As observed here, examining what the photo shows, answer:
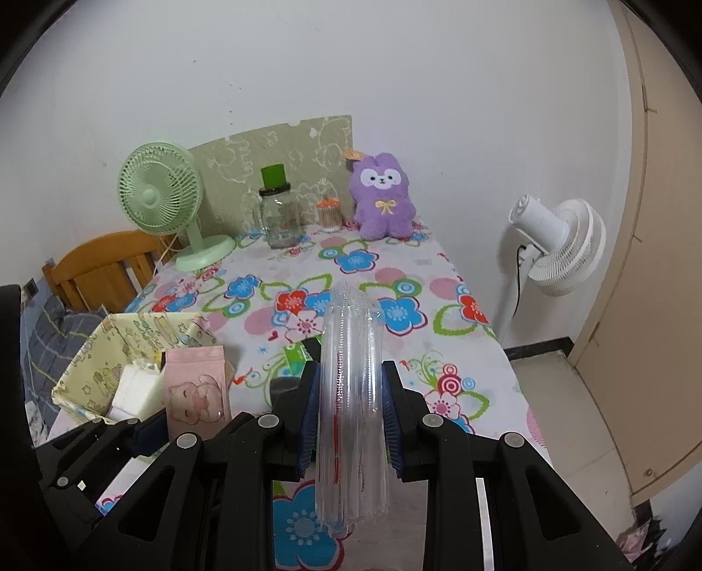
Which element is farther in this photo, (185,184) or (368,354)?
(185,184)

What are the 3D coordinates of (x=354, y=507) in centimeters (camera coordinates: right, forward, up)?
(0.2, 8.1, -7.8)

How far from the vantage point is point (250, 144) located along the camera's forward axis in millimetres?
572

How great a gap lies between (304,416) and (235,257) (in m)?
0.58

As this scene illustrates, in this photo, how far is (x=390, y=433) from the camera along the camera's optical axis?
3.22 inches

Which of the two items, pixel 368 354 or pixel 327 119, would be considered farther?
pixel 327 119

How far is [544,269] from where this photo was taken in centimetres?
56.7

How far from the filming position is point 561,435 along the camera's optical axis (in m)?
0.75

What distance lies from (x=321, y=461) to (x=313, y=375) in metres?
0.04

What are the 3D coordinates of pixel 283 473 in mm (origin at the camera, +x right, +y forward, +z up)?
(-19, 65, -50)

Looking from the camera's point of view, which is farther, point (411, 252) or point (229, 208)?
point (229, 208)

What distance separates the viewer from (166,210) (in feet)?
1.46

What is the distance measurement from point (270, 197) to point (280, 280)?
7.58 inches

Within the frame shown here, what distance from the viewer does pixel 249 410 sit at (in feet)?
0.88

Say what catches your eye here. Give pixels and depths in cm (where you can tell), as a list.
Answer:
- green pack (298,353): 30.0 cm
- pink pack (197,386): 12.7 cm
- box (87,368)
- white floor fan (557,246): 52.8 cm

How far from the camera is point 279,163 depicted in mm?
609

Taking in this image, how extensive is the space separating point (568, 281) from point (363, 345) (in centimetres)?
65.2

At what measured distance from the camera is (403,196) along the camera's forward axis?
0.56 meters
